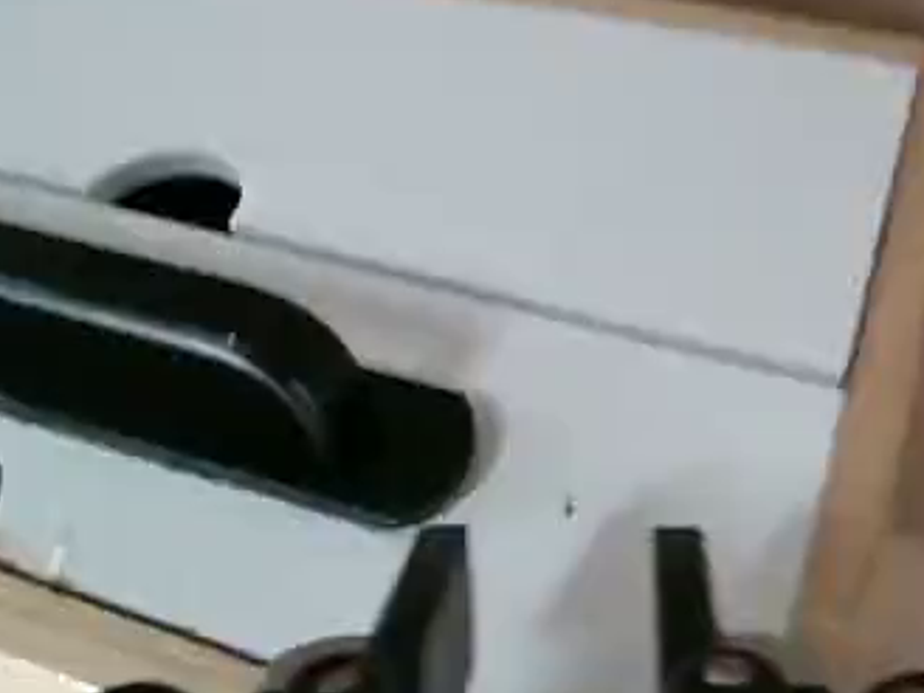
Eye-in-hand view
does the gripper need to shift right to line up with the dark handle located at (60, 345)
nope

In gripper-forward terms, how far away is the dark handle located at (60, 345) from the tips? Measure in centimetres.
5.8 cm.

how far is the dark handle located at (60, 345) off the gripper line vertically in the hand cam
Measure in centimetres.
It's 1.8 cm up.

